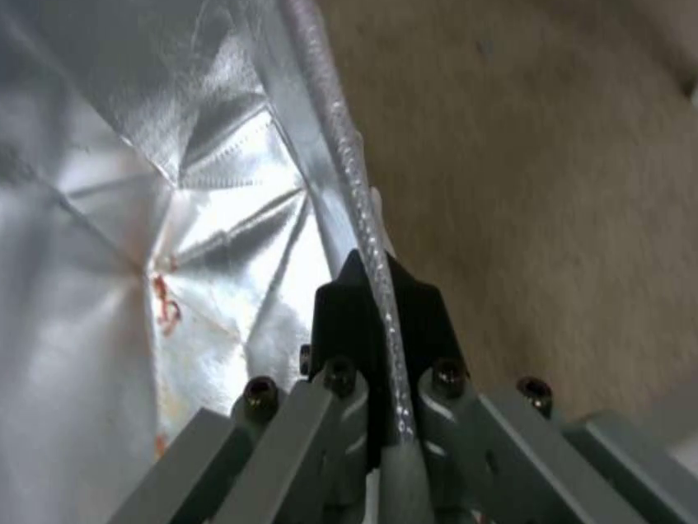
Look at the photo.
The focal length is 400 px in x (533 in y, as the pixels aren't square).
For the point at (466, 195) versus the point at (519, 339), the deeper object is the point at (466, 195).
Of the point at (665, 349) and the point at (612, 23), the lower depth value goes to the point at (665, 349).
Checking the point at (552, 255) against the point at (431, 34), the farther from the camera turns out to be the point at (431, 34).
